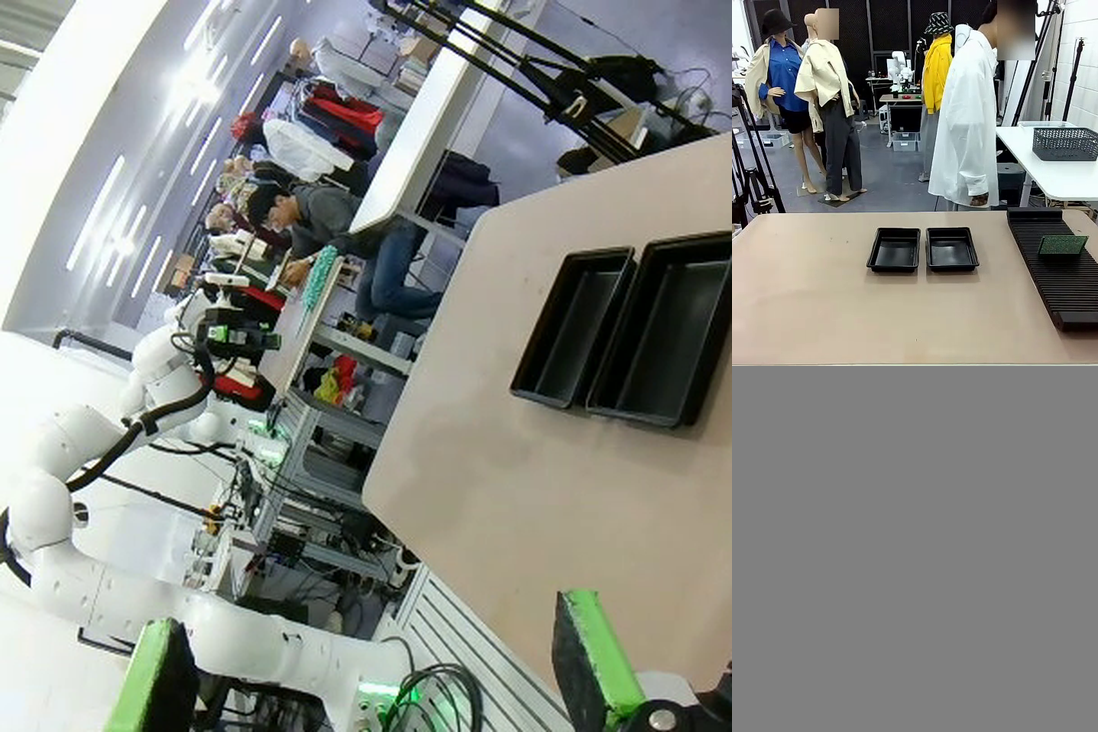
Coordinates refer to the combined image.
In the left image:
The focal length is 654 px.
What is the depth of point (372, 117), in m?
5.21
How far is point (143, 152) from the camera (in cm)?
509.5
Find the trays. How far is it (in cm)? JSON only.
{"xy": [572, 325], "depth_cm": 75.1}
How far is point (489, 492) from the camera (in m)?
0.80
